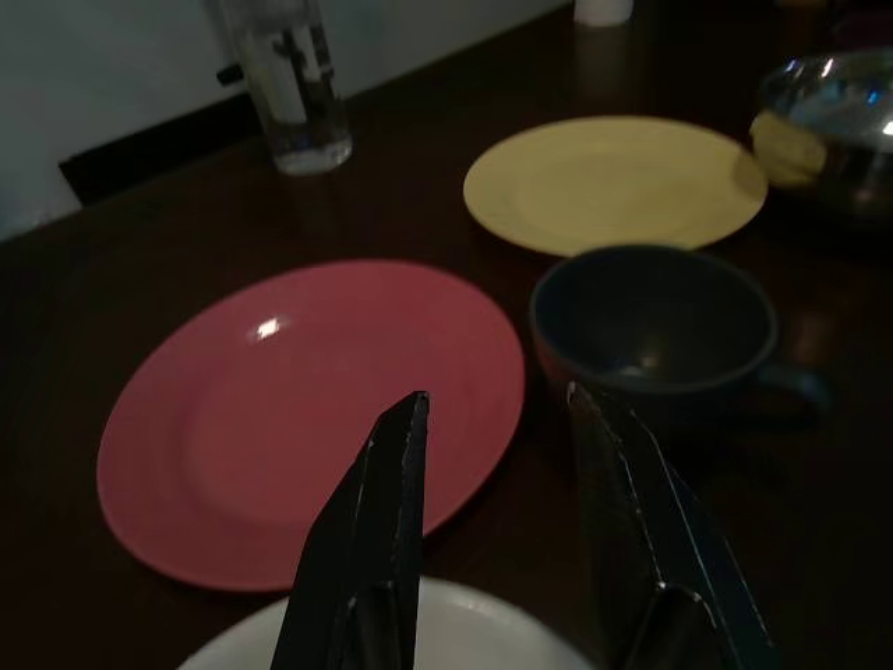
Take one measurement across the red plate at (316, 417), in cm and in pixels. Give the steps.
Actual span ≈ 19.7 cm
Edges: (102, 503), (517, 338)
Apparent span = √((517 − 102)² + (503 − 338)²) = 447 px
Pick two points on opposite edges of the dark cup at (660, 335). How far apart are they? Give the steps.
Actual span ≈ 8.9 cm
Edges: (536, 343), (777, 329)
Apparent span = √((777 − 536)² + (343 − 329)²) = 241 px
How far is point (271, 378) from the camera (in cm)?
29.9
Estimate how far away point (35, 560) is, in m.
0.232
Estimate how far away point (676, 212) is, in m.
0.378
